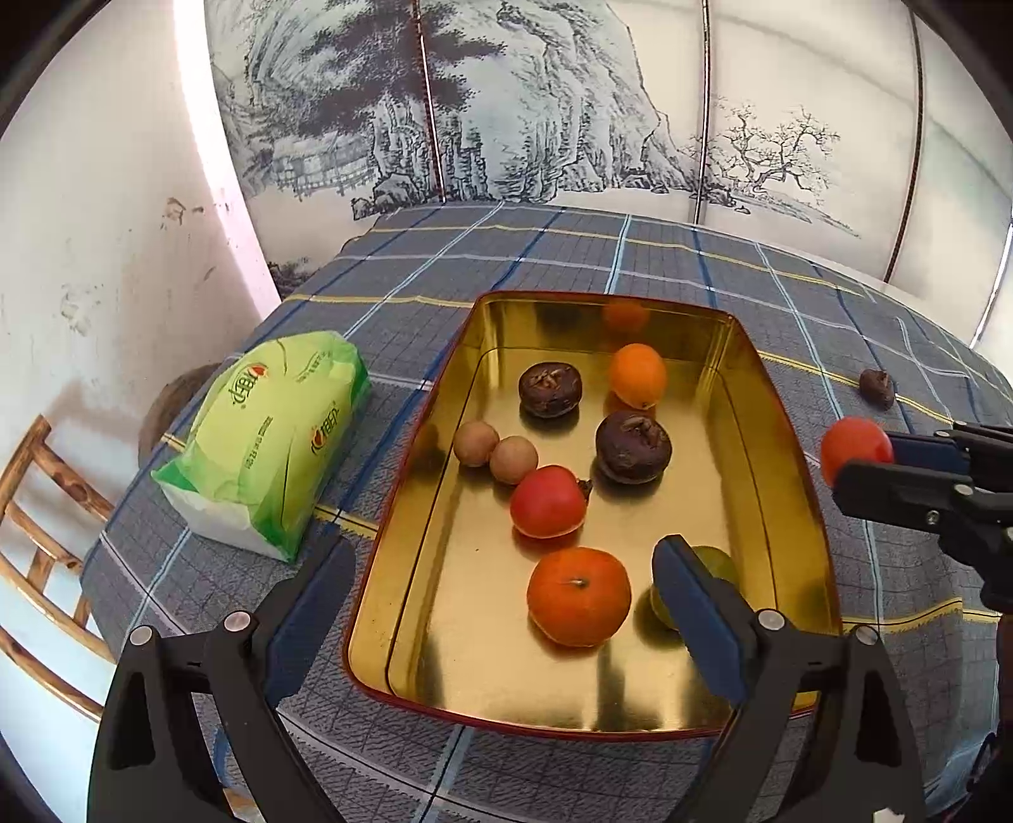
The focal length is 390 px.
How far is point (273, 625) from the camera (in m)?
0.06
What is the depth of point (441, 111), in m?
0.52
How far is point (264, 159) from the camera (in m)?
0.57
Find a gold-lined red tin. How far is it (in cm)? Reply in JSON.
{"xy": [789, 437], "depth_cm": 15.1}
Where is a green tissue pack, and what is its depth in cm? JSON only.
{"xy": [273, 437], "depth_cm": 16.6}
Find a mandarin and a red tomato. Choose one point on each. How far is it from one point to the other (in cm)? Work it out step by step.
Mandarin: pixel (578, 605), depth ≈ 12.6 cm
Red tomato: pixel (548, 501), depth ≈ 16.3 cm
Gap across the image ≈ 3.2 cm
Depth gap = 16.3 - 12.6 = 3.7 cm
Total distance = √(gap across the image² + depth gap²) = √(3.2² + 3.7²) = 4.9 cm
